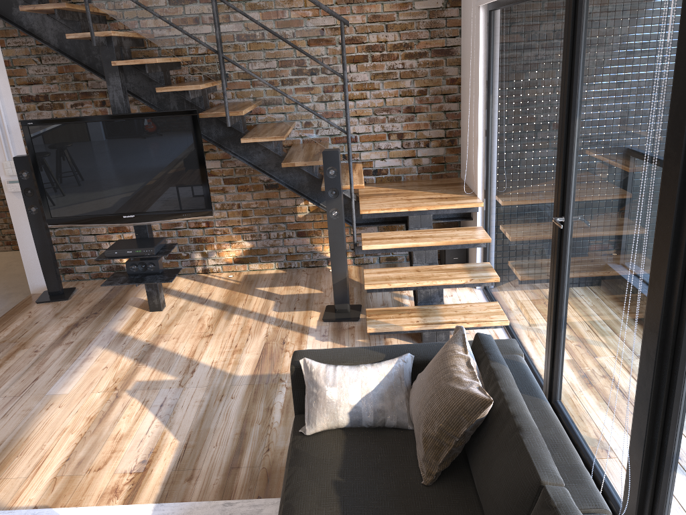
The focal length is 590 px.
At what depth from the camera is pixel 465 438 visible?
6.74 feet

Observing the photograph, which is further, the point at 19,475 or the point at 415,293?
the point at 415,293

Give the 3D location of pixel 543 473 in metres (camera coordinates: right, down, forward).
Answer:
(0.55, 0.57, 1.64)

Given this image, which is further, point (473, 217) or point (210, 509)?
point (473, 217)

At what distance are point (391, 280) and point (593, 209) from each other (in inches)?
65.3

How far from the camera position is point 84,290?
520 cm

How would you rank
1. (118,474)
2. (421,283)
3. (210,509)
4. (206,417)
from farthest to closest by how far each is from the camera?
(421,283), (206,417), (118,474), (210,509)

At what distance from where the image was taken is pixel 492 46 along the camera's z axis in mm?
3987

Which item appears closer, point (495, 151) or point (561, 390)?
point (561, 390)

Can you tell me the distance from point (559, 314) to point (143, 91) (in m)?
3.32

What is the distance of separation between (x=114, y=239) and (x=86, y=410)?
2.27m

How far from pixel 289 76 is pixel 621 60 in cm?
226

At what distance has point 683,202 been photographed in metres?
1.72

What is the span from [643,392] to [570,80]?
1369 millimetres

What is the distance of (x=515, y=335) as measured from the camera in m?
3.80

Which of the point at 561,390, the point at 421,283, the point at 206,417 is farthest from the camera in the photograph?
the point at 421,283

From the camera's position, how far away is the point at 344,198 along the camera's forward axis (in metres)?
4.67

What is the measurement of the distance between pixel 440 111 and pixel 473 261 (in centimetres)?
126

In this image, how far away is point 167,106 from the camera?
4441 millimetres

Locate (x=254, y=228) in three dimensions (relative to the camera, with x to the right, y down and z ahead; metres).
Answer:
(-0.78, -0.34, 5.24)

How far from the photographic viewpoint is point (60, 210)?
4.23 m

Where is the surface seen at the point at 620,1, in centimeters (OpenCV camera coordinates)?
(99, -95, 213)

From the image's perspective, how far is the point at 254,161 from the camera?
458cm
